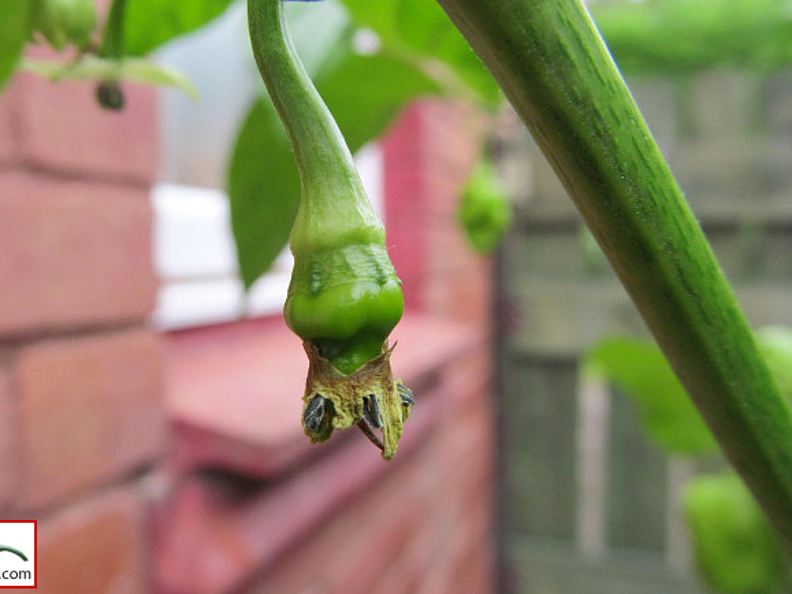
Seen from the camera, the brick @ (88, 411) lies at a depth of 0.485 meters.
